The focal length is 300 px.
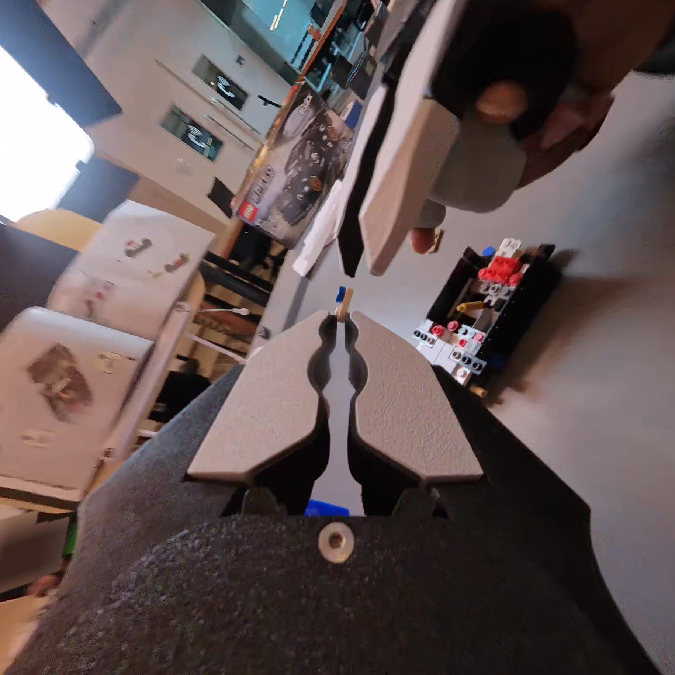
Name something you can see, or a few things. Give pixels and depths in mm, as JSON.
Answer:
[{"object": "blue stud", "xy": [342, 293], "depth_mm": 135}, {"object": "partly built black lego model", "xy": [486, 313], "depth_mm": 191}, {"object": "grey table", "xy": [601, 366], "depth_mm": 140}, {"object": "lego box", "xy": [294, 167], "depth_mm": 584}, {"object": "open instruction booklet", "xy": [134, 259], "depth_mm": 399}]

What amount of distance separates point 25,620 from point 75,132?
206.6 cm

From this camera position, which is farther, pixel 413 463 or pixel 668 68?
pixel 668 68

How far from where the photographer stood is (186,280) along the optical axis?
1.339ft

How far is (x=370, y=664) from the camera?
38 mm

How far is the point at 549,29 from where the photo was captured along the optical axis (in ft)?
0.295

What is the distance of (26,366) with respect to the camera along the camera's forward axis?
0.330m

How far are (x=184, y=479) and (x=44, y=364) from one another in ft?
1.309

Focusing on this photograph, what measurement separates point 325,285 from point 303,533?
0.415m

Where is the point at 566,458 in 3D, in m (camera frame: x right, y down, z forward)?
(0.107, 0.056, 0.137)

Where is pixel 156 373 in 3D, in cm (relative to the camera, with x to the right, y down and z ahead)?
(-23.1, 4.6, 38.4)

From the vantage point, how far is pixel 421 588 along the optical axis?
44 millimetres

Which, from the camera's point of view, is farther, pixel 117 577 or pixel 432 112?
pixel 432 112

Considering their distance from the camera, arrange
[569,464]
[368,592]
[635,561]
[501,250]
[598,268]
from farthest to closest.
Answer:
1. [501,250]
2. [598,268]
3. [569,464]
4. [635,561]
5. [368,592]

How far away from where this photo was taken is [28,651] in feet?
0.136

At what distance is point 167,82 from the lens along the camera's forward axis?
437.6 cm

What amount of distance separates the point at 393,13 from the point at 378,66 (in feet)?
0.064

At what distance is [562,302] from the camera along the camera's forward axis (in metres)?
0.165
